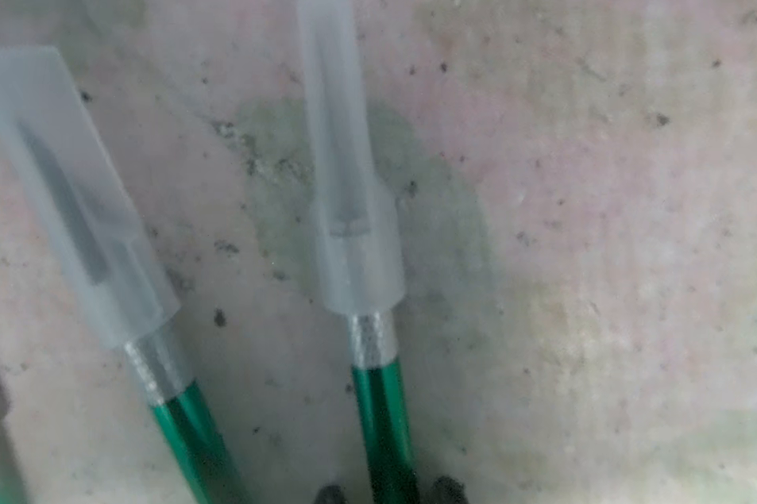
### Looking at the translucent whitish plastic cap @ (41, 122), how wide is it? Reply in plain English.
Looks like 0.5 inches.

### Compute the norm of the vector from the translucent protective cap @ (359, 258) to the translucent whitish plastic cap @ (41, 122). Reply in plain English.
I get 1.9 inches.

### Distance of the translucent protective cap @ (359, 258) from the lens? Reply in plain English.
The depth is 3.1 inches.

